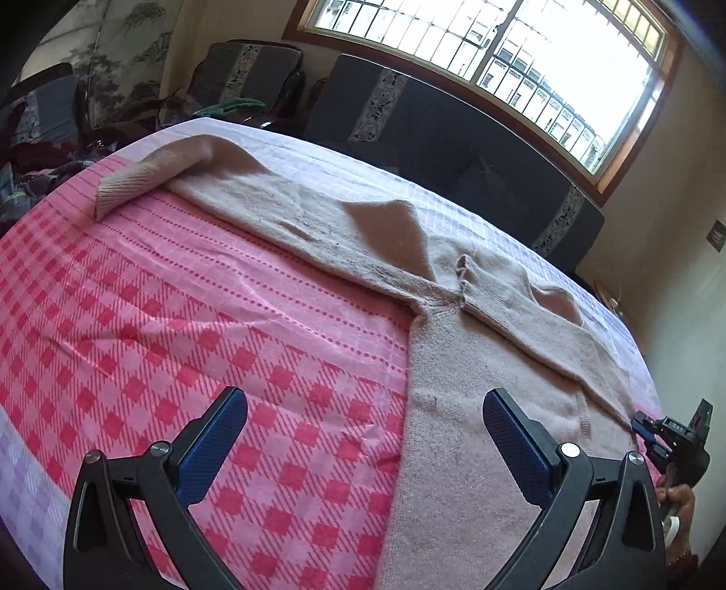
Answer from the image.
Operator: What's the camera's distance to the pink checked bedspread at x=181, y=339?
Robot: 145 mm.
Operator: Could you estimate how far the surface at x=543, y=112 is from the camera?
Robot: 1089 mm.
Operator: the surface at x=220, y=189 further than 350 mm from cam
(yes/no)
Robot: No.
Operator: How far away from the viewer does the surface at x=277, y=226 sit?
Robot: 243 mm.
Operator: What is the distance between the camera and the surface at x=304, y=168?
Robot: 356 mm.
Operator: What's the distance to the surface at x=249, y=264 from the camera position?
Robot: 207 mm.
